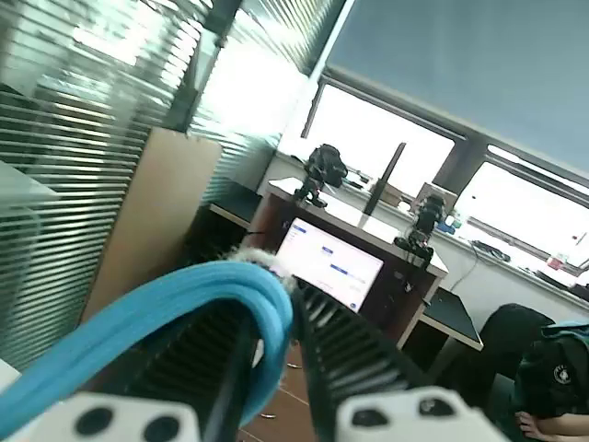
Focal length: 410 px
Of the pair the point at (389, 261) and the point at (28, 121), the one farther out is the point at (389, 261).
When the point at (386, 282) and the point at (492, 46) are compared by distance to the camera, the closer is the point at (386, 282).
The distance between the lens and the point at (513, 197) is 1.9 m.
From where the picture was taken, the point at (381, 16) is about 1.8 m away.
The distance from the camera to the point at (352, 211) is 1.4 m.
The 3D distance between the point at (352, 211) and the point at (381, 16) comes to 1.0 m.
